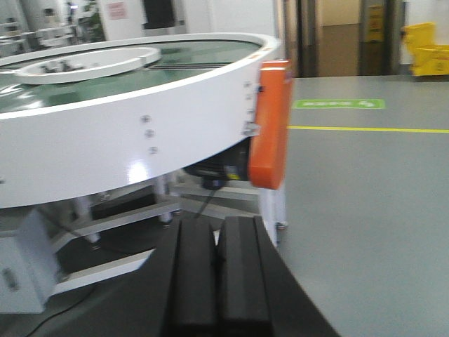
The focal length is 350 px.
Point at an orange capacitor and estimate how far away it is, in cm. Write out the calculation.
Location: (269, 145)
Edges: (265, 187), (276, 60)
Size in the image = sqrt((276 - 265)^2 + (187 - 60)^2) = 127 px
True size ≈ 42.0 cm
Distance = focal length * true size / size in the image = 350 * 42.0 / 127 = 115.7 cm
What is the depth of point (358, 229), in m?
1.530
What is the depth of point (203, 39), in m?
2.108
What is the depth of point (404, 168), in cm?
196.6
